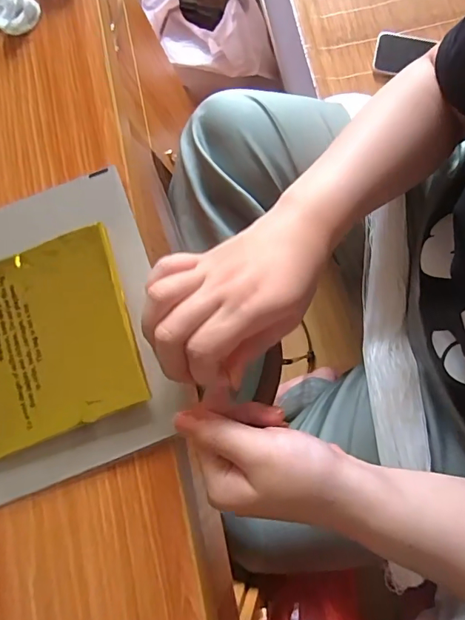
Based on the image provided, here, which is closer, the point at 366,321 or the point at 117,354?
the point at 117,354

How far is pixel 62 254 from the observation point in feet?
1.069

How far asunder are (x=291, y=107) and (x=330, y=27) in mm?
316

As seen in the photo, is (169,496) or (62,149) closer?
(169,496)

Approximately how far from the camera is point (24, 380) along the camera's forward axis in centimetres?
32.6

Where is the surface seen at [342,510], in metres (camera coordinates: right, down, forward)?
(0.072, 0.118, 0.280)

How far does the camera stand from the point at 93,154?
345 mm

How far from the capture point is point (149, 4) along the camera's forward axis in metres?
1.021

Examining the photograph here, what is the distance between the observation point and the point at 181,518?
31.4cm

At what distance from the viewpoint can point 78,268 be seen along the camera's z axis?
0.325m

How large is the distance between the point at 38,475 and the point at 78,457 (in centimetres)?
2.7

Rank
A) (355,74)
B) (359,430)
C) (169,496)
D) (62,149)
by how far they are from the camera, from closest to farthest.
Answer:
(169,496)
(62,149)
(359,430)
(355,74)

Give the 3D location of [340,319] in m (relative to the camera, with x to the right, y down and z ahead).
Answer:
(0.259, 0.012, 0.992)

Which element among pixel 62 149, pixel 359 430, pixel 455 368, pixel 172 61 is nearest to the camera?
pixel 62 149

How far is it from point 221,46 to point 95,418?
86.6cm

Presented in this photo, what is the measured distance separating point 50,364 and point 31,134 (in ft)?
0.575

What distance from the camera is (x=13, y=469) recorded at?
1.089ft

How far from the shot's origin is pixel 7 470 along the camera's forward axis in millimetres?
333

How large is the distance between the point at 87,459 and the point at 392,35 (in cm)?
72.2

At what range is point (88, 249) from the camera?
323 millimetres

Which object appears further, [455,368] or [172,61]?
[172,61]

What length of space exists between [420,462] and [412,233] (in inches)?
9.32

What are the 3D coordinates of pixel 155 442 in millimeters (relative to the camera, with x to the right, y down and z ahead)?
(-42, 80, 313)
